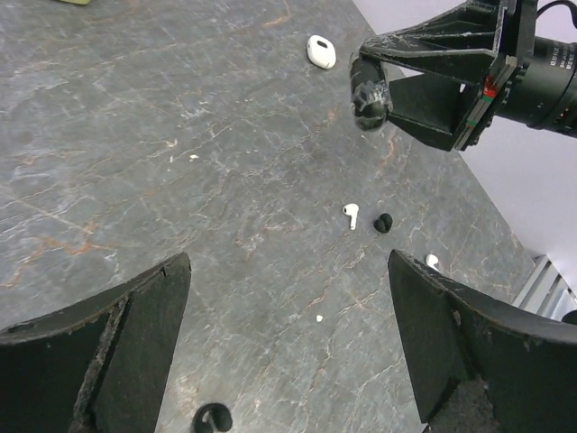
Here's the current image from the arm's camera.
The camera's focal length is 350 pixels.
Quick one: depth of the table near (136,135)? That's 332 mm.
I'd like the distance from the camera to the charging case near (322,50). Close to 525 mm.
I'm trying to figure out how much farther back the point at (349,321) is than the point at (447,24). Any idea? By about 119 mm.
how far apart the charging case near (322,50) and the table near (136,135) 321 mm
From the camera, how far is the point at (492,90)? The depth is 227 mm.
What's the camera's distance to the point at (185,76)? That's 396 mm.
